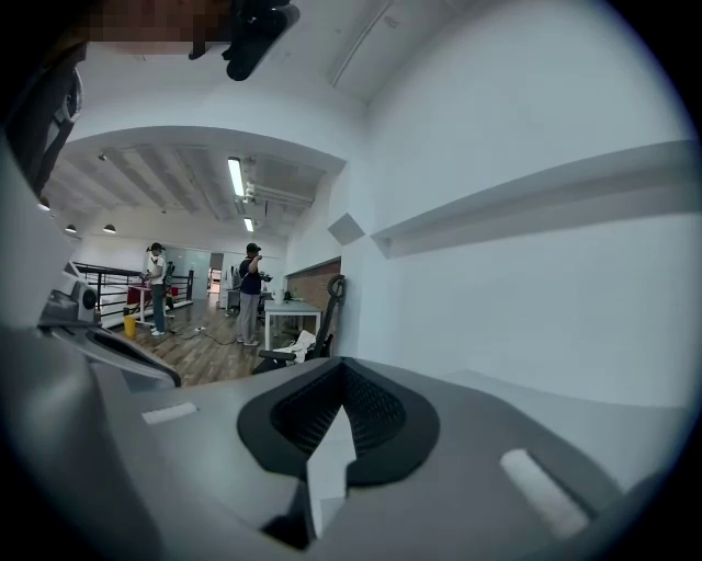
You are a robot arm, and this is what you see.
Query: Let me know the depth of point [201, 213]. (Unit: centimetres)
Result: 414 centimetres
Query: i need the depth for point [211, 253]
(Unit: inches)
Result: 176 inches
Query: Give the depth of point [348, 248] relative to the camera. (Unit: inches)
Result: 55 inches
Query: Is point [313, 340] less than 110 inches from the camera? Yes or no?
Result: yes
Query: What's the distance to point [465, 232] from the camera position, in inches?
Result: 28 inches
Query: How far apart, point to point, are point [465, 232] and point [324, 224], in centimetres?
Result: 194 centimetres
